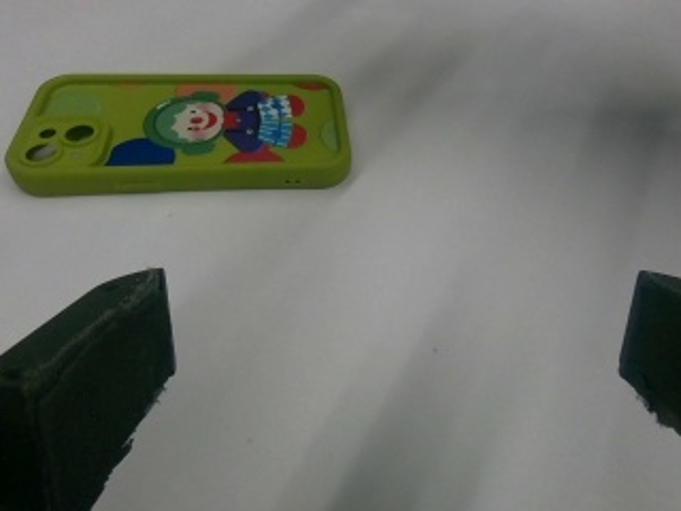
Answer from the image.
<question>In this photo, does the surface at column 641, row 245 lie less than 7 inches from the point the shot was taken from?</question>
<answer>No</answer>
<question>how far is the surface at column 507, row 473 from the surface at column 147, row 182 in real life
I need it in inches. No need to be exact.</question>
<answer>7 inches</answer>
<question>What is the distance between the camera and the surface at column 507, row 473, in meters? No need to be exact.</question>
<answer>0.15 meters</answer>
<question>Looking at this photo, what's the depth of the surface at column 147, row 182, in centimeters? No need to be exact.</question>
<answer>21 centimeters</answer>
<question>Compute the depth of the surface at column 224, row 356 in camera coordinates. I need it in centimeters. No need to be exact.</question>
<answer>17 centimeters</answer>
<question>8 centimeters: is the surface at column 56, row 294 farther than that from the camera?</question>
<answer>Yes</answer>
